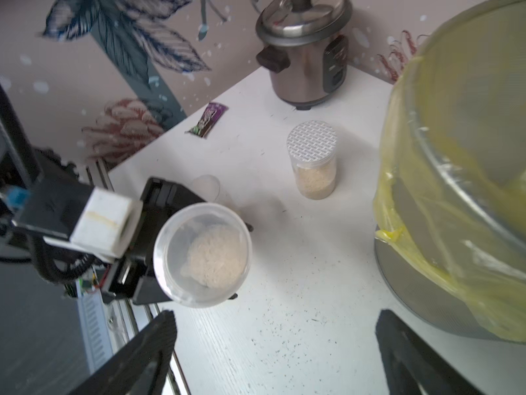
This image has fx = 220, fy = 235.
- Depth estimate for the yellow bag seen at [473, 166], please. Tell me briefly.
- Depth: 124 millimeters.
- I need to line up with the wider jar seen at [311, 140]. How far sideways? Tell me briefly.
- Should be 56 millimeters right.
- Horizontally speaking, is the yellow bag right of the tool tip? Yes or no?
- yes
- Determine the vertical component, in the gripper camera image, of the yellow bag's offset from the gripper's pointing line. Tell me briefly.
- Should be 46 millimeters up.
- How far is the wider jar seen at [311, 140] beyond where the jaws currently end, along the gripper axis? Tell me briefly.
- The wider jar seen at [311, 140]: 302 millimeters.
